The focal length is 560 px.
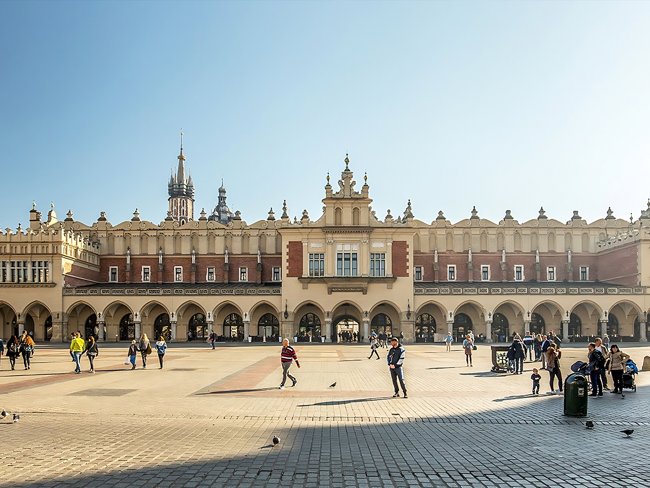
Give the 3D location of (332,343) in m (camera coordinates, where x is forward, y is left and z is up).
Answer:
(50.78, -0.66, -9.00)

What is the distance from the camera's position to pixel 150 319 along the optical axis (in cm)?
5557

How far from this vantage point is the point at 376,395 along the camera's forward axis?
56.2ft

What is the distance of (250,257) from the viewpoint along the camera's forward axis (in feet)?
195

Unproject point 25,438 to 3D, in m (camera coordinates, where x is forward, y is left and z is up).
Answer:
(11.17, 5.95, -3.87)

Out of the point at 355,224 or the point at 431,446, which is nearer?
the point at 431,446

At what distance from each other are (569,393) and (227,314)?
45507 millimetres

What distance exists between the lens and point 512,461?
9390 millimetres

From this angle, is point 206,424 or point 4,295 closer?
point 206,424

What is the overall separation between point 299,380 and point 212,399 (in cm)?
520

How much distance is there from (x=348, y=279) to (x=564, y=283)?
22.7 meters

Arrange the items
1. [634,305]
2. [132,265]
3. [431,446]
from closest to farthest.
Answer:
[431,446], [634,305], [132,265]

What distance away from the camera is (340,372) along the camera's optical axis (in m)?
24.4

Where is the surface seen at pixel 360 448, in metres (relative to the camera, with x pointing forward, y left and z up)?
(10.35, -0.65, -3.75)

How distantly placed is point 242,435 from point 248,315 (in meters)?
41.1

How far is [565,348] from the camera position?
1645 inches

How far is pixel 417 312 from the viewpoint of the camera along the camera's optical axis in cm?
5251

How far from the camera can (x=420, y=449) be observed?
10242 mm

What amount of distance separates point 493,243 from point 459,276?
520 cm

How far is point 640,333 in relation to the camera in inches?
2035

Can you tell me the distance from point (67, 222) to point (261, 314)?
2436 cm

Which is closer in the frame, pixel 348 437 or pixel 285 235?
pixel 348 437

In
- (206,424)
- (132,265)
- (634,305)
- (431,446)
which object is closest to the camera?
(431,446)
